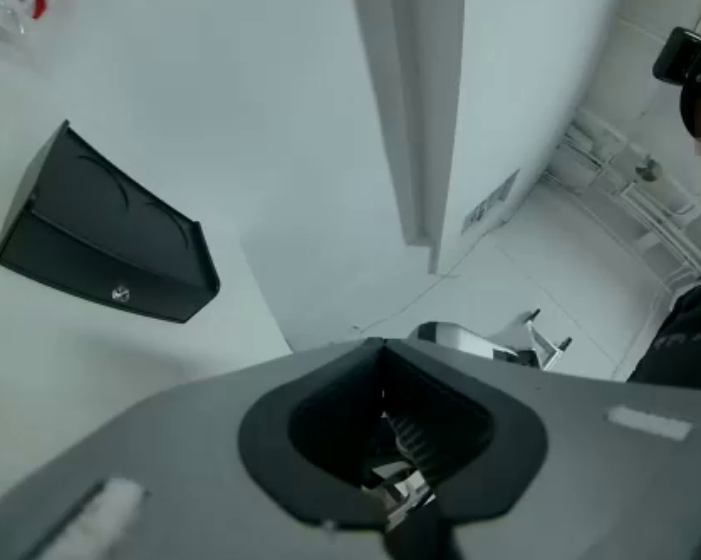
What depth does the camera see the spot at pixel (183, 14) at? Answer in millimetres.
roughly 216 millimetres
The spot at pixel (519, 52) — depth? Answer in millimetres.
roughly 429 millimetres
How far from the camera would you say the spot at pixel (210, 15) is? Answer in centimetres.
roughly 23.9 centimetres
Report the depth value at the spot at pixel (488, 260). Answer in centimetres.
roughly 189.3 centimetres
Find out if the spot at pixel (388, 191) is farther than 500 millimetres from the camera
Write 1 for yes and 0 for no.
1
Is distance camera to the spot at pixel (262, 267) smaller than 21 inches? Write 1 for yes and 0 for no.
0
